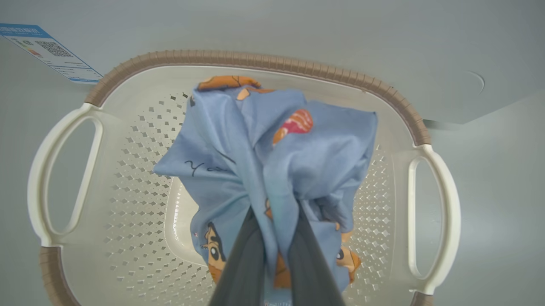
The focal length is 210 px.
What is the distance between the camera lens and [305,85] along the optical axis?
0.633 ft

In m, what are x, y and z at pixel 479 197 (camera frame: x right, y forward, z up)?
(0.410, 0.400, -0.067)

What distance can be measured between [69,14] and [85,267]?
230 mm

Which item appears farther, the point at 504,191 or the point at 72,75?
the point at 504,191

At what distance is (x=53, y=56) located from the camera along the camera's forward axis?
0.681ft

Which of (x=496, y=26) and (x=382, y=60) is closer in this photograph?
(x=496, y=26)

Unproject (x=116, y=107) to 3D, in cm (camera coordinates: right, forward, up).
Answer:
(-14.3, 18.7, 5.1)

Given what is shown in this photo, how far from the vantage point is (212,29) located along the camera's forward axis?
0.19m

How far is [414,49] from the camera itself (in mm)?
215

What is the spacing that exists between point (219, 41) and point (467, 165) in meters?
0.50

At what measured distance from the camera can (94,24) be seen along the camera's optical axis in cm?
19.8

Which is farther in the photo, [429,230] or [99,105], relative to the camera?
[429,230]

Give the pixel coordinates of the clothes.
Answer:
(298, 170)

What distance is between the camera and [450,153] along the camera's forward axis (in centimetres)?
39.9

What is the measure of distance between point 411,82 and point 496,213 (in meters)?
0.37

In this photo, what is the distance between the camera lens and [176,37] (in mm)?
208

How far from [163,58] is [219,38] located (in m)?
0.06

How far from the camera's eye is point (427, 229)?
1.186ft
